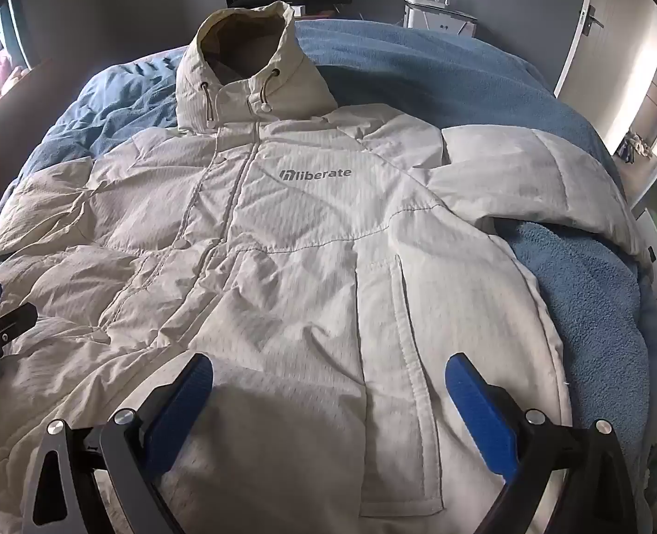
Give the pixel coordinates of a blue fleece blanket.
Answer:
(586,301)

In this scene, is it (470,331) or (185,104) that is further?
(185,104)

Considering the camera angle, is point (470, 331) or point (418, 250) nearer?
point (470, 331)

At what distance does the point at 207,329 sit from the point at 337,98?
0.402m

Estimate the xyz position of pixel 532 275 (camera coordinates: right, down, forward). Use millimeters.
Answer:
(131, 4, 150)

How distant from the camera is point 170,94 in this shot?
1.528ft

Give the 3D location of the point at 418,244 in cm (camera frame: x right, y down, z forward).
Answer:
(6.5, -1.6, 20.0)

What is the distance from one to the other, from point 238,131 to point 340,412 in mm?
362

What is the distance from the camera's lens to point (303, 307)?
201 millimetres

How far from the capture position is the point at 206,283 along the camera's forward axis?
0.733 ft

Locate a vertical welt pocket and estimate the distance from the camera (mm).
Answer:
[405,309], 169 mm

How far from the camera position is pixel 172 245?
261mm

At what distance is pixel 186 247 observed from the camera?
10.24 inches

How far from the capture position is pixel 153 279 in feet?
0.751

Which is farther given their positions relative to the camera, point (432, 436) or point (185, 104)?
point (185, 104)

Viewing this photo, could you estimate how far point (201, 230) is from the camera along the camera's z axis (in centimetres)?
27.4

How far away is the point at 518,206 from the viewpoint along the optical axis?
188mm

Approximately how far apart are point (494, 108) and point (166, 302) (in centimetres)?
52.7

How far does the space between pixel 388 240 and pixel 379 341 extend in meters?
0.096
